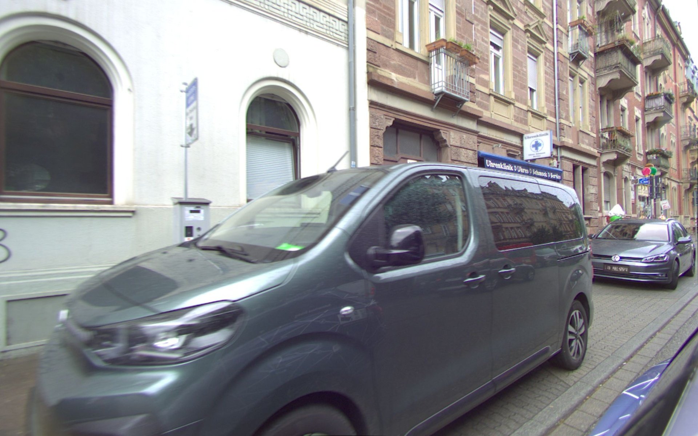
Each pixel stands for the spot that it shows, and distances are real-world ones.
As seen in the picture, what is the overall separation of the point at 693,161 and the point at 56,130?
1771 inches

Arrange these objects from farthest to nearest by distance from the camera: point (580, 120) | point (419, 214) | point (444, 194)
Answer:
point (580, 120), point (444, 194), point (419, 214)

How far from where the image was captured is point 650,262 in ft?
24.2

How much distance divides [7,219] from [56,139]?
12.3 ft

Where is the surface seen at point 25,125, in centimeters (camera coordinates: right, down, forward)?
(-580, -156, 658)

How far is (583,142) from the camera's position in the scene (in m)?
14.8

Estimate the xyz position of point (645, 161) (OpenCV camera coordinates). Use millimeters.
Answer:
(18321, -3081, 21943)

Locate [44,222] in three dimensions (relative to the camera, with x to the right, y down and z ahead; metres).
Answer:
(-3.38, 0.09, 4.07)

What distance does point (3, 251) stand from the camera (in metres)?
3.83

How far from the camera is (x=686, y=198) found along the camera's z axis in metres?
29.7

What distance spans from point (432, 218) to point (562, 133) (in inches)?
538

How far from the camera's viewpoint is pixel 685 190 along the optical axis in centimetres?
2977

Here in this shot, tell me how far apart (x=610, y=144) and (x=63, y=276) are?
66.4 ft

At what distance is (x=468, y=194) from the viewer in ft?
8.55

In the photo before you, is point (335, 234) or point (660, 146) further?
point (660, 146)

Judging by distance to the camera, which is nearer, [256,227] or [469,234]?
[469,234]

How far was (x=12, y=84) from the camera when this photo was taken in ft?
13.7

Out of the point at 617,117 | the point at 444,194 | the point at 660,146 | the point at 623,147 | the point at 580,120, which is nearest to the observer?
the point at 444,194

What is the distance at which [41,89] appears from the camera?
436 centimetres

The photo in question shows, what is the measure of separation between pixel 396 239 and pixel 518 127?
1016 centimetres

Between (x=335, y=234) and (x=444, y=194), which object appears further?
(x=335, y=234)

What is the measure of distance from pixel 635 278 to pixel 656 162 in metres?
20.4

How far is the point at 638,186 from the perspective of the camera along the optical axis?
815 inches
